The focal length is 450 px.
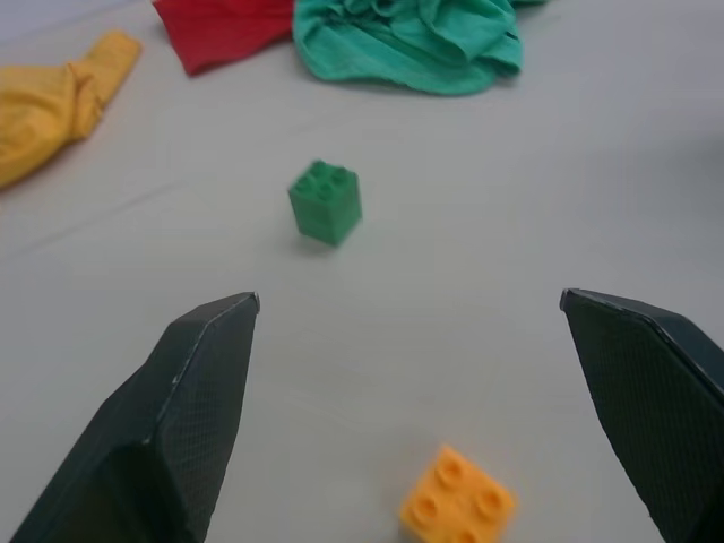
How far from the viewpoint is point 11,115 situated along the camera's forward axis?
1.302ft

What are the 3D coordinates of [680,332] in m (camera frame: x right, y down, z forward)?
(0.051, 0.009, 0.070)

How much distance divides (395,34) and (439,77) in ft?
0.19

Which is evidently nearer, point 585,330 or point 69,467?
point 69,467

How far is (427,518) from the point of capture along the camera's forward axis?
161 millimetres

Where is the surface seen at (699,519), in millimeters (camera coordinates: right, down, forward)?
(47, 34, 61)

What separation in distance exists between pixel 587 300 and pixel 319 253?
0.20 meters

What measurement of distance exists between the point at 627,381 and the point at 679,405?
0.038 ft

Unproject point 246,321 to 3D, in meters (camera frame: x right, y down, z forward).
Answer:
(-0.024, 0.010, 0.092)

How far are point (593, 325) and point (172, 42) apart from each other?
0.55 meters

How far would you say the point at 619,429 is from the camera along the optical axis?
7.8cm

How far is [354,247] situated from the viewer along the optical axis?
0.28 m

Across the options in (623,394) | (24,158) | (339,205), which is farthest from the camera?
(24,158)

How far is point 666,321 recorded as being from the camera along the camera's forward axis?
7.2 centimetres

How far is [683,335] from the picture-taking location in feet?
0.23

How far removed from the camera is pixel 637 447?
7.3cm

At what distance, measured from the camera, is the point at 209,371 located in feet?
0.23

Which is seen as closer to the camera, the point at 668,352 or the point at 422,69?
the point at 668,352

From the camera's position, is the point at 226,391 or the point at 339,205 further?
the point at 339,205

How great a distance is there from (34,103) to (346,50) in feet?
0.96

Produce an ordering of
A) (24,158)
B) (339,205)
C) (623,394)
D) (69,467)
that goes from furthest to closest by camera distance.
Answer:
(24,158)
(339,205)
(623,394)
(69,467)

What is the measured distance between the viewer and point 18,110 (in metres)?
0.40
